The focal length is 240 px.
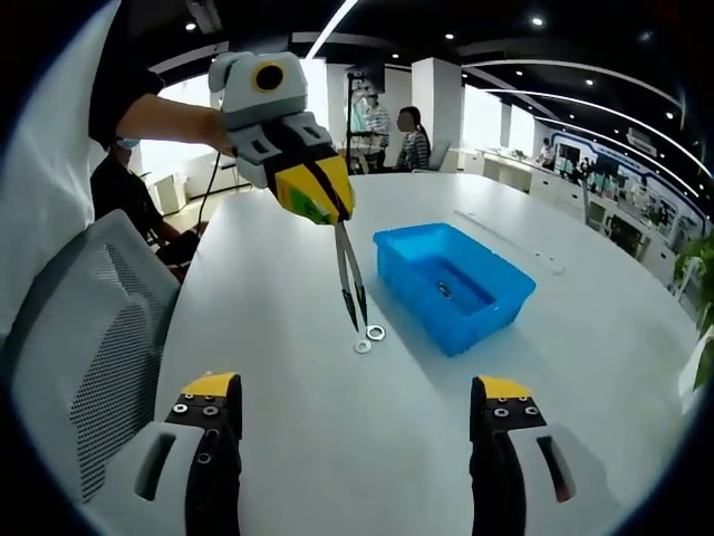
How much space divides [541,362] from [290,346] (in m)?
0.253

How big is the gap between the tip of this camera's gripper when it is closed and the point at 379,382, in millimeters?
60

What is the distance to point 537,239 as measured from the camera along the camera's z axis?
0.414 metres

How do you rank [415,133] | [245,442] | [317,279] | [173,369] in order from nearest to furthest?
1. [245,442]
2. [173,369]
3. [317,279]
4. [415,133]

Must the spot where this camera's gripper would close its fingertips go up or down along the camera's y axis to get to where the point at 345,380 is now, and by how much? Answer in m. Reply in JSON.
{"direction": "down", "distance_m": 0.026}

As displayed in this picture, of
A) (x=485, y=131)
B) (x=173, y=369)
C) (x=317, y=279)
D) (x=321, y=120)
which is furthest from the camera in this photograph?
(x=485, y=131)

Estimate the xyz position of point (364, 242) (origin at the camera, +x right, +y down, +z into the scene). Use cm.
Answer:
(0.9, -4.9, 37.9)

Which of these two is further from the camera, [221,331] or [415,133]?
[415,133]

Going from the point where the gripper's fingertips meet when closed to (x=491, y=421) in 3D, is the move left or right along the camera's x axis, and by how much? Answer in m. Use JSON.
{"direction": "right", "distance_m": 0.061}

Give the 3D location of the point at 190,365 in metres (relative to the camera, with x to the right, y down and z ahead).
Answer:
(-0.165, 0.091, 0.175)

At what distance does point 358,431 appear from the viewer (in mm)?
141

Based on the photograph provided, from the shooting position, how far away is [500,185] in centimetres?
88.2

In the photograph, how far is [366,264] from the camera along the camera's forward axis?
32.4 cm

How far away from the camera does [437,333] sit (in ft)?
0.666

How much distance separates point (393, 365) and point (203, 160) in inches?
184.83

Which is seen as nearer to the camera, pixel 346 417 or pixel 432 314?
pixel 346 417

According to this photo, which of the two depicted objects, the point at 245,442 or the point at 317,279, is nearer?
the point at 245,442

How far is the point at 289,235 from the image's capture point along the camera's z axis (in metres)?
0.407

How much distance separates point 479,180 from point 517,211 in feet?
1.447

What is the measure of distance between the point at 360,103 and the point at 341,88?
2.593 meters

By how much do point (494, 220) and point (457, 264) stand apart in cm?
28.6

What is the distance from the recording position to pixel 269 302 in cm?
25.8

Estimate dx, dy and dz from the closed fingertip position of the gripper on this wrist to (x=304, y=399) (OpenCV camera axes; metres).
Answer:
(-0.047, 0.037, 0.037)

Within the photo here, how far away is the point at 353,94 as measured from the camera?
1652 mm

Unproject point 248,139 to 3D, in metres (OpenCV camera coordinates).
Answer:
(-0.086, -0.105, 0.148)

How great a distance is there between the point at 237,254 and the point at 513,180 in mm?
3550

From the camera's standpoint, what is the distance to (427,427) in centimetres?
14.1
